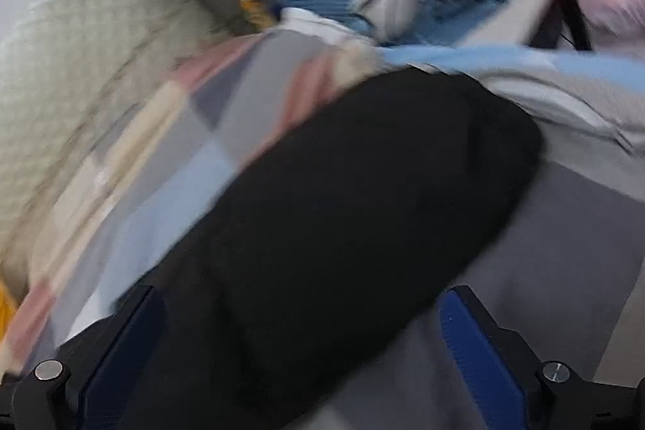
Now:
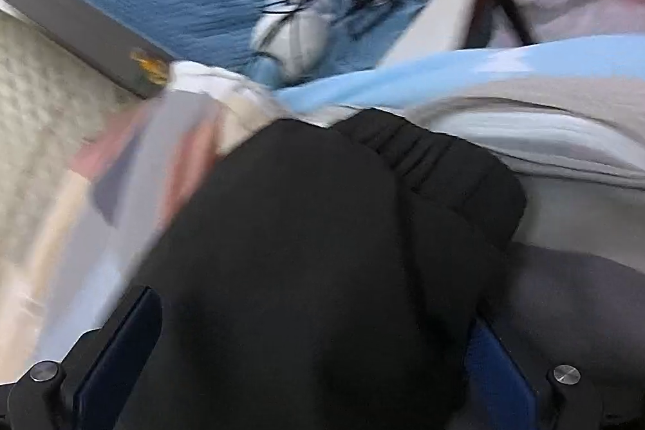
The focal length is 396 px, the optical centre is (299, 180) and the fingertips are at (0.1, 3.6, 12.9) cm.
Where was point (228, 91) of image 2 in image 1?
[340, 38]
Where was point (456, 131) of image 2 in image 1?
[498, 90]
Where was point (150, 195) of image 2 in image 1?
[262, 105]
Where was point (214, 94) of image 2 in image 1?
[326, 39]
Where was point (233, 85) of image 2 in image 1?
[343, 35]
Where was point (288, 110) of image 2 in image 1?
[387, 62]
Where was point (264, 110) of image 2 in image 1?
[369, 58]
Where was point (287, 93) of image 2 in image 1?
[381, 50]
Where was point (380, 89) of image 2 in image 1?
[454, 57]
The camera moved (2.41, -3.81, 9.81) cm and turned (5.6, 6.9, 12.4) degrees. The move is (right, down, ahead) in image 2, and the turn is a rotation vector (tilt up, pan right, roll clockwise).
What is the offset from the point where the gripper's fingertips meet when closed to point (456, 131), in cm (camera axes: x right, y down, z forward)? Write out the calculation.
Same point in image 1: (498, 90)
Lens distortion: too large to triangulate
Depth ~ 13.4 cm
Right of the camera ~ 5.7 cm
Down from the camera ~ -1.8 cm
Offset = (right, down, depth) - fingertips = (5.7, -1.8, 13.4) - (0.1, 3.6, 12.9) = (5.6, -5.4, 0.5) cm
Between the fingers? no
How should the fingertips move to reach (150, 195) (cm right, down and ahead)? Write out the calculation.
Same point in image 1: (262, 105)
Lens distortion: too large to triangulate
Depth ~ 32.4 cm
Right of the camera ~ -12.8 cm
Down from the camera ~ 1.3 cm
Offset = (right, down, depth) - fingertips = (-12.8, 1.3, 32.4) - (0.1, 3.6, 12.9) = (-12.9, -2.3, 19.5) cm
Between the fingers? no
